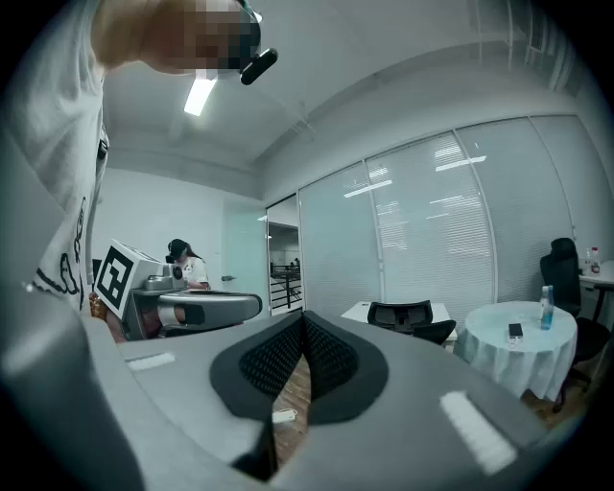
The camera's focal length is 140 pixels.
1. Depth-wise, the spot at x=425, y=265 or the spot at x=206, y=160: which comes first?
The spot at x=425, y=265.
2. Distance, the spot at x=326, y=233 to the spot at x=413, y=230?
1.12m.
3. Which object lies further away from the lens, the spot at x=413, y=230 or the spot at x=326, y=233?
The spot at x=326, y=233.
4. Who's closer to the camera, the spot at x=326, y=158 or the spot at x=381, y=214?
The spot at x=381, y=214.
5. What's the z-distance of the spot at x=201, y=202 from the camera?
2.23m.
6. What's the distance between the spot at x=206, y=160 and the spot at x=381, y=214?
3.20m.
